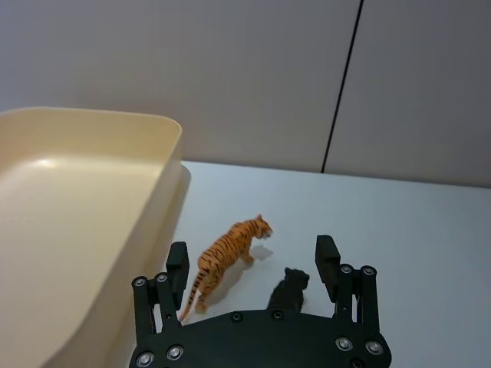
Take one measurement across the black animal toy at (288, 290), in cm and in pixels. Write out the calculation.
True span ≈ 2.8 cm
Edge pixels: (275, 287), (303, 295)
Span in the image = √((303 − 275)² + (295 − 287)²) = 29 px
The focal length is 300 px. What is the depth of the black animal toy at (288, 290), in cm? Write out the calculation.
Depth = focal length × true span ÷ span in the image = 300 × 2.8 ÷ 29 = 29.0 cm
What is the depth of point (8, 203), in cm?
37.1
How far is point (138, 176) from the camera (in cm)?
43.9
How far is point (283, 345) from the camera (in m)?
0.102
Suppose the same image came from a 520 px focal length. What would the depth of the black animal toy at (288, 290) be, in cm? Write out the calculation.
Depth = focal length × true span ÷ span in the image = 520 × 2.8 ÷ 29 = 50.2 cm
